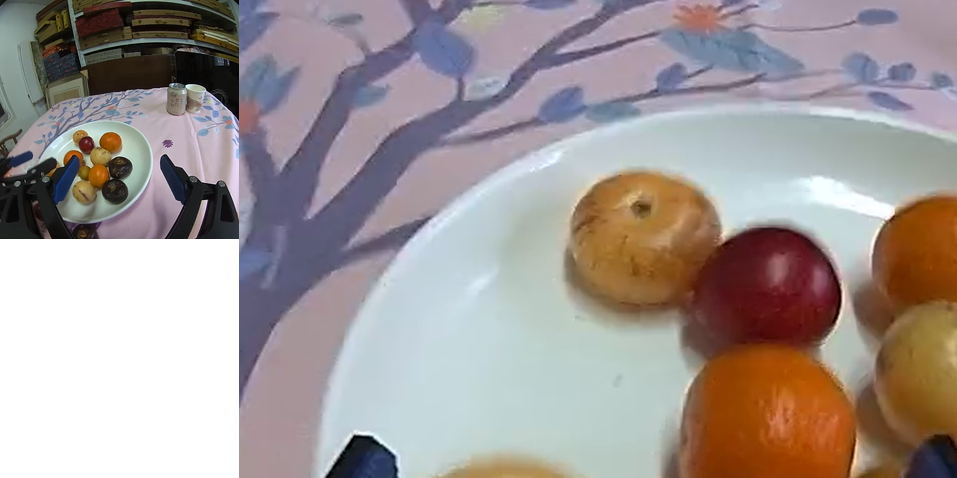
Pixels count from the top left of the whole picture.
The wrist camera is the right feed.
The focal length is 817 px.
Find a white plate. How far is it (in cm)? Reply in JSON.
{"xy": [450, 322], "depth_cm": 22.0}
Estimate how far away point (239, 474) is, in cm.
19.8
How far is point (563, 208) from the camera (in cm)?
25.5
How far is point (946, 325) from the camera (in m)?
0.195
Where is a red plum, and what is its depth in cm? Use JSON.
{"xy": [768, 286], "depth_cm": 21.2}
